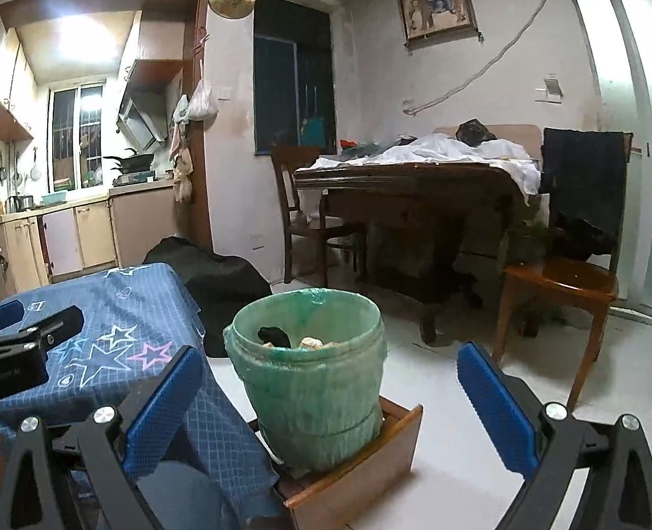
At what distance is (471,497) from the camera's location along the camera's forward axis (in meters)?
0.521

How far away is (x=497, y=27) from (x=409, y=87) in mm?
840

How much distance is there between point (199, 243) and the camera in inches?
73.18

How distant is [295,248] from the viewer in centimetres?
219.2

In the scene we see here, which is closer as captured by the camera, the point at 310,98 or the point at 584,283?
the point at 584,283

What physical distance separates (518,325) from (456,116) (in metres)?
1.364

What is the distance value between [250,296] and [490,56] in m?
2.058

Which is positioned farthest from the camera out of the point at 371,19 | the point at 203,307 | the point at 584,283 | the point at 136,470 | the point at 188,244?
the point at 371,19

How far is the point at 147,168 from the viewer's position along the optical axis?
7.221 feet

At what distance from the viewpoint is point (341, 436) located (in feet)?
1.430

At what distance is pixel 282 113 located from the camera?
2.041 m

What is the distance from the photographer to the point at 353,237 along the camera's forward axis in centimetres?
203.5

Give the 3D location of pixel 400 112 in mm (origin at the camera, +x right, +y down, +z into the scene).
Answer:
(558, -1147, 2091)

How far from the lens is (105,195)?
105.13 inches

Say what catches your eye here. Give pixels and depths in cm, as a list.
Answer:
- blue star-print cloth (126, 338): 38.9 cm
- low wooden box (354, 480): 46.3 cm
- green bag liner (314, 384): 38.9 cm
- black bag (222, 282): 145.7 cm

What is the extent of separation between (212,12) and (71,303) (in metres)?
1.953

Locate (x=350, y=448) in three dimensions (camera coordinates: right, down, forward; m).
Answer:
(0.039, 0.307, 0.454)

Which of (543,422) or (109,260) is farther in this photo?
(109,260)
